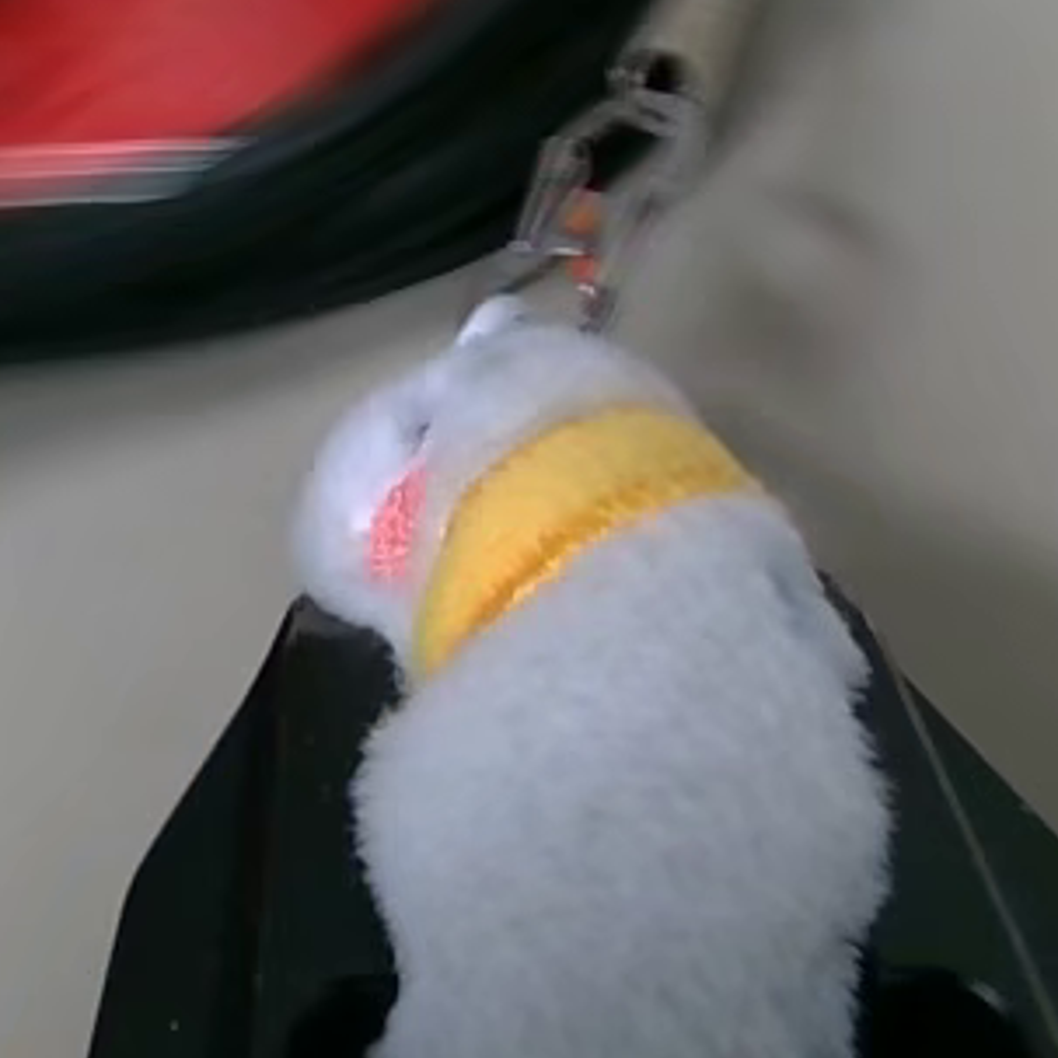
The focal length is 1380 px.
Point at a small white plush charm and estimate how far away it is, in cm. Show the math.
Location: (623, 822)
Edge pixels: (356, 804), (865, 737)
Size in the image = √((865 - 356)² + (804 - 737)²) = 513 px
Physical size ≈ 2.4 cm
Distance from the camera = focal length × physical size / size in the image = 1380 × 2.4 / 513 = 6.5 cm
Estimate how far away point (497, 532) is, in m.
0.070
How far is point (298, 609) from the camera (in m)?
0.084
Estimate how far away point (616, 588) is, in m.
0.065
